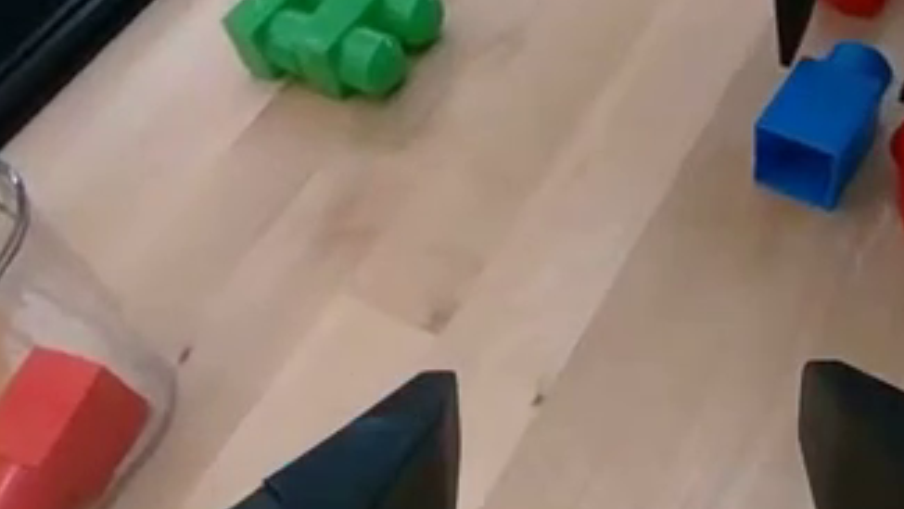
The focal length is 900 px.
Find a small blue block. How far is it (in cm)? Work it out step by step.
Location: (816, 123)
Endpoints: (784, 192), (859, 43)
Span in pixels = √((859 - 784)² + (192 - 43)²) = 167 px
True span ≈ 5.9 cm
Distance from the camera = focal length · true span / span in pixels = 900 · 5.9 / 167 = 31.8 cm
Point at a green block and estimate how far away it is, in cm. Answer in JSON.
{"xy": [326, 26], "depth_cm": 38.7}
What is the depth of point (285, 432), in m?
0.316
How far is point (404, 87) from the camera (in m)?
0.403
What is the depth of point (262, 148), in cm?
39.7
